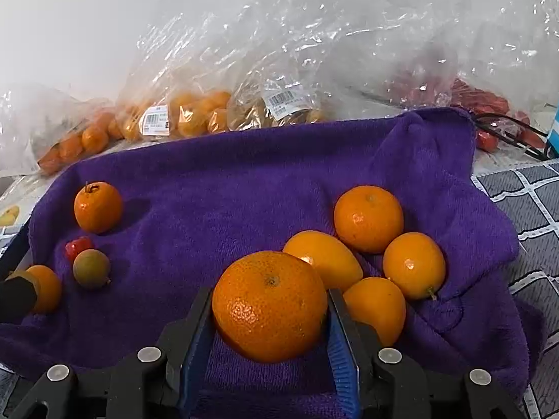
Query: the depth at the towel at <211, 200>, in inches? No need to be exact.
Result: 9 in, roughly.
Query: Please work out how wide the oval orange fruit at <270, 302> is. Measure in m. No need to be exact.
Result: 0.04 m, roughly.
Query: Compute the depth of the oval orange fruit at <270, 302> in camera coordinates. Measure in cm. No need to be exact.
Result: It's about 10 cm away.
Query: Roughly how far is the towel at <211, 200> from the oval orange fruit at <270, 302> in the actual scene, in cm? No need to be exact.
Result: My estimate is 15 cm.
